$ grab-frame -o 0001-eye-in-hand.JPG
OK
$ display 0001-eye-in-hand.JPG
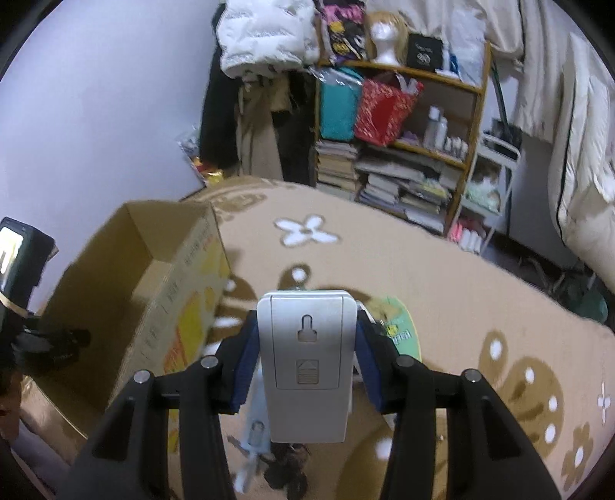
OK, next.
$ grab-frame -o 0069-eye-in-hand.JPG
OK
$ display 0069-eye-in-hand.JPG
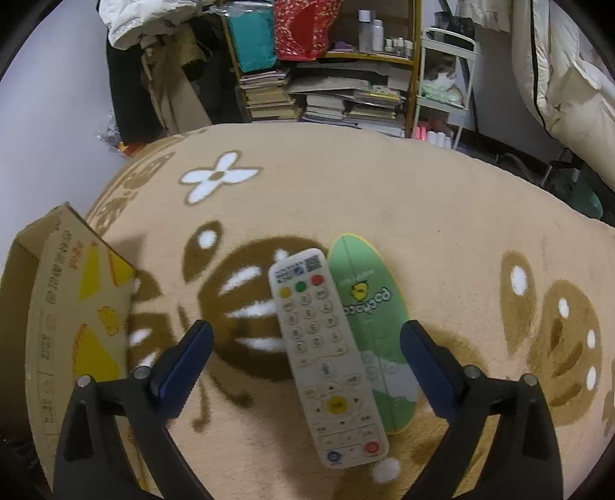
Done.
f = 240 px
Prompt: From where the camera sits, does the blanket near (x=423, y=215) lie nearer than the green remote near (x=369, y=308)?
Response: No.

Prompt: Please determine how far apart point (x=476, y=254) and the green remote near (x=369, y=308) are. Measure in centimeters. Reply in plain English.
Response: The straight-line distance between point (x=476, y=254) and the green remote near (x=369, y=308) is 12.0 centimeters.

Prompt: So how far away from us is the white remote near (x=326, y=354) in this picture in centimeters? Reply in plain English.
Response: From where the picture was taken, the white remote near (x=326, y=354) is about 13.4 centimeters away.

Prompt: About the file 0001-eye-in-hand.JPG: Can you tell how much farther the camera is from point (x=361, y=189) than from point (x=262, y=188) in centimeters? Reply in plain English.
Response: The depth offset of point (x=361, y=189) relative to point (x=262, y=188) is 56.2 centimeters.

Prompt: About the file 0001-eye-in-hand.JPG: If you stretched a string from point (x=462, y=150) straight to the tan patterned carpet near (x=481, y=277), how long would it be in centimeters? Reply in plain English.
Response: Point (x=462, y=150) and the tan patterned carpet near (x=481, y=277) sit about 74.8 centimeters from each other.

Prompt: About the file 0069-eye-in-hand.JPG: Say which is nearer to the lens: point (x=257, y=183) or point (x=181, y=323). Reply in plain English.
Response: In the comparison between point (x=257, y=183) and point (x=181, y=323), the closer to the camera is point (x=181, y=323).

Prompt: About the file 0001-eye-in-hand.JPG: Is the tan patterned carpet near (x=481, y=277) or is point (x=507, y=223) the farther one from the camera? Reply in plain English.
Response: For the tan patterned carpet near (x=481, y=277) versus point (x=507, y=223), the deeper object is point (x=507, y=223).

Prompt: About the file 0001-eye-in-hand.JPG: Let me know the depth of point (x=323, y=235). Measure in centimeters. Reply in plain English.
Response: The range from the camera to point (x=323, y=235) is 38.2 centimeters.

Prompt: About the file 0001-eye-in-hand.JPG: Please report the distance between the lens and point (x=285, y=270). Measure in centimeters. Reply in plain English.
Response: The estimated depth of point (x=285, y=270) from the camera is 31.9 centimeters.

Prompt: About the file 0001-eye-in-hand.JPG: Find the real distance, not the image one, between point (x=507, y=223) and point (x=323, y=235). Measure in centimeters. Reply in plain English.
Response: From point (x=507, y=223) to point (x=323, y=235) it is 121.1 centimeters.

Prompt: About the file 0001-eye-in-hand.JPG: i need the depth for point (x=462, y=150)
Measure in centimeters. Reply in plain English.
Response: Along the camera's viewing axis, point (x=462, y=150) is 77.0 centimeters out.

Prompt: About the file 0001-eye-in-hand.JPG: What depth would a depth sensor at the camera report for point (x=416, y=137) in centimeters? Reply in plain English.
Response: In camera coordinates, point (x=416, y=137) has a depth of 89.6 centimeters.

